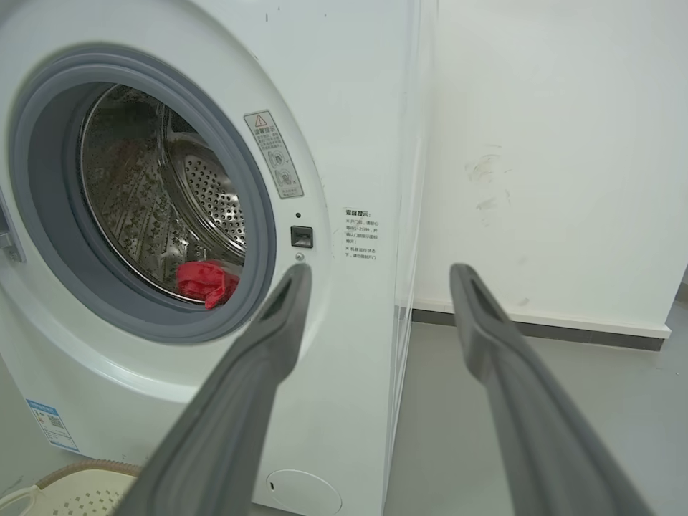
Looking through the camera, pixel [195, 218] is about 0.84m away.
The range from the camera to pixel [333, 383] is 0.42m.
Between pixel [108, 167] and pixel [206, 87], the one closer to the camera is pixel [206, 87].
In camera coordinates, pixel [74, 119] has a depth of 0.46m.
